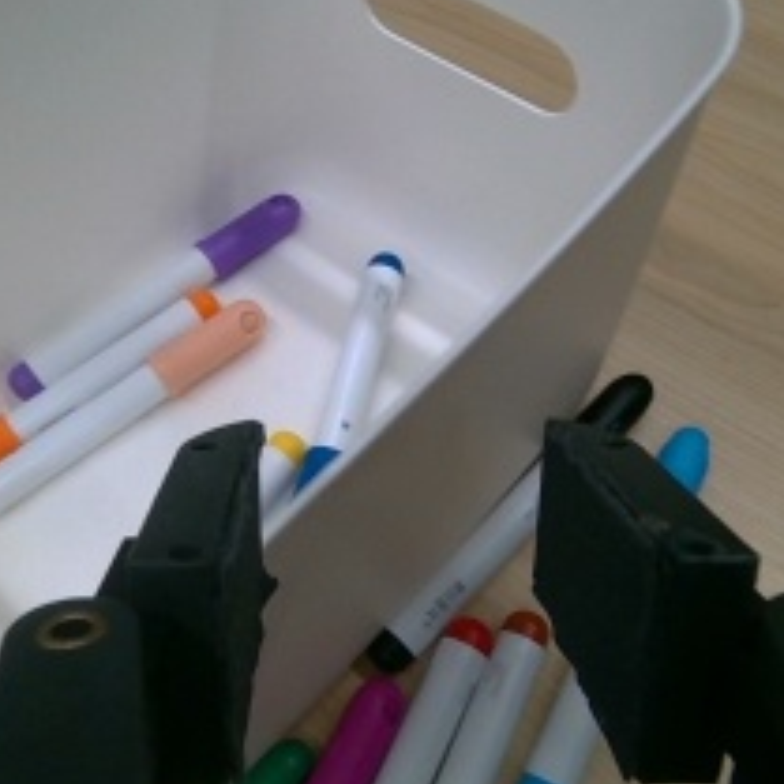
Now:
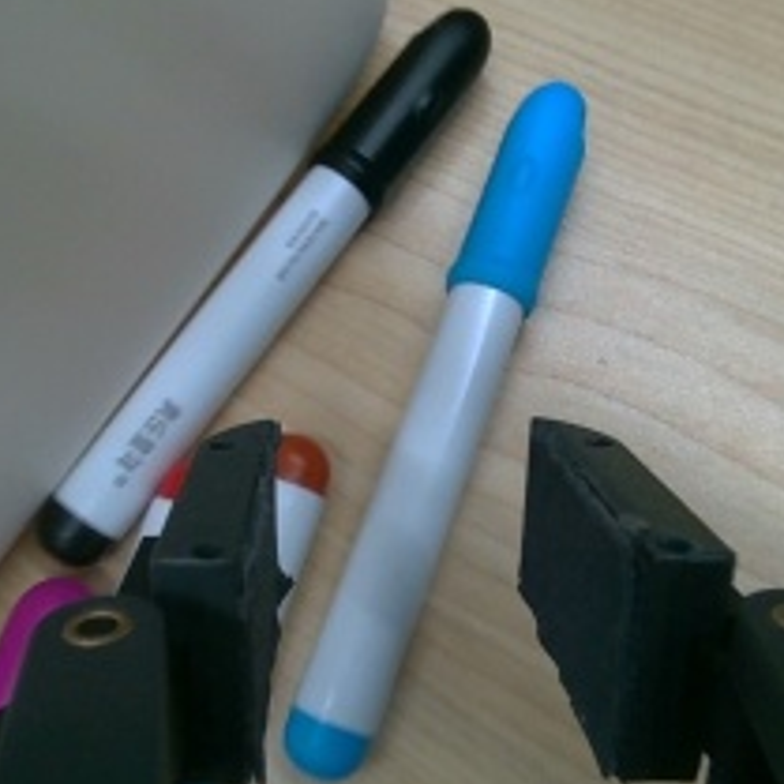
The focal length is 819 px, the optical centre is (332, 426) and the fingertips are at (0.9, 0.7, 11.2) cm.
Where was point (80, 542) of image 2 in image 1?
[394, 656]
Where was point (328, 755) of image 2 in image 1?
out of view
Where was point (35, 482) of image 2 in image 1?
[381, 619]
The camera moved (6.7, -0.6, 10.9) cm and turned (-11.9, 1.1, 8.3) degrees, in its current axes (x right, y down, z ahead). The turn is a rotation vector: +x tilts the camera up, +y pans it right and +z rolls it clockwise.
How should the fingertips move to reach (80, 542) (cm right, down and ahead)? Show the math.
Same point in image 1: (394, 656)
Lens distortion: small
With the camera's turn undone = (394, 656) rotated by (11.9, -1.1, -8.3) degrees = (396, 471)
Disparity in x = 396 - 80 = 316 px
Pixels from centre = 396 - 332 = 64 px
Depth = (focal length * move right - pixels from centre * move ahead) / disparity = (819 * 6.7 - 64 * 10.9) / 316 = (5487.3 - 697.6) / 316 = 4789.7 / 316 = 15.2 cm
Right of the camera = (x - centre x) * depth / focal length = (80 - 332) * 15.2 / 819 = -4.7 cm
Down from the camera = (y - centre y) * depth / focal length = (542 - 426) * 15.2 / 819 = 2.2 cm
From the fingertips = (right, down, depth) - fingertips = (-4.7, 2.2, 15.2) - (0.9, 0.7, 11.2) = (-5.6, 1.5, 4.0) cm
Would closing now pinch that exact spot? no
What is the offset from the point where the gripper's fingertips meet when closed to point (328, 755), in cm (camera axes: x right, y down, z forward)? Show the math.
Same point in image 1: out of view, so can't triangulate
Depth by eye ~ 13.1 cm
Right of the camera = (x - centre x) * depth / focal length = (328 - 332) * 13.1 / 819 = -0.1 cm
Down from the camera = (y - centre y) * depth / focal length = (755 - 426) * 13.1 / 819 = 5.3 cm
From the fingertips = (right, down, depth) - fingertips = (-0.1, 5.3, 13.1) - (0.9, 0.7, 11.2) = (-1.0, 4.6, 1.9) cm
Would closing now pinch that exact spot? no
